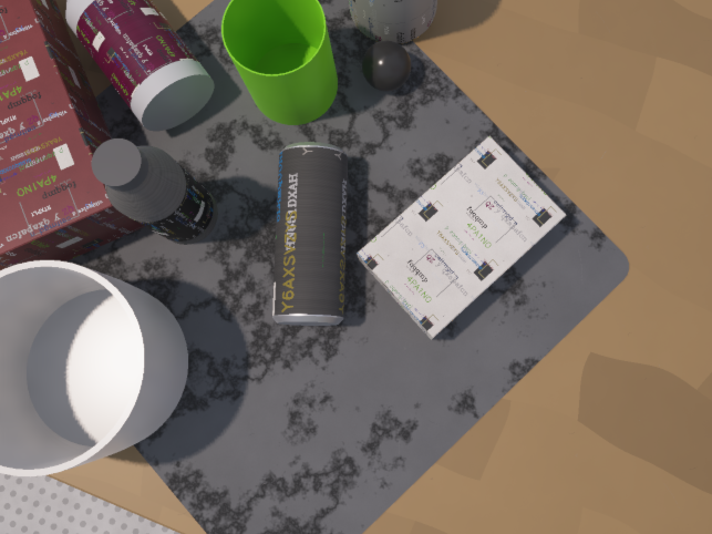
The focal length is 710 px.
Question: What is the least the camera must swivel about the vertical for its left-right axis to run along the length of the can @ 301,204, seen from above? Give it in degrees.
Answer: 89 degrees

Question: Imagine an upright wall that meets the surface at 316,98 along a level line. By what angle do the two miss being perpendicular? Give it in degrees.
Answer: 90 degrees

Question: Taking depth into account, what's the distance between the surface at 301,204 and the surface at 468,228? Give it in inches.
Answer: 5.0 inches

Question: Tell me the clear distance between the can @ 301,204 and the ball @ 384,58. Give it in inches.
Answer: 2.4 inches

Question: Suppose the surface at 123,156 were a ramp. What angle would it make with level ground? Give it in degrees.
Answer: 0 degrees

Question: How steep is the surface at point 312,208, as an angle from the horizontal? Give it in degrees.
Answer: 9 degrees

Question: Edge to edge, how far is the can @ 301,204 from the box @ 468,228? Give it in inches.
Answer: 0.4 inches

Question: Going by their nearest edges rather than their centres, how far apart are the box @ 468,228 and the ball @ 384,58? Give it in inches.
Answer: 3.2 inches

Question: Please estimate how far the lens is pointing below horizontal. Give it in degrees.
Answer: 81 degrees

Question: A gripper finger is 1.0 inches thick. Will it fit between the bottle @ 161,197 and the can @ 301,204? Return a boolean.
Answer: true

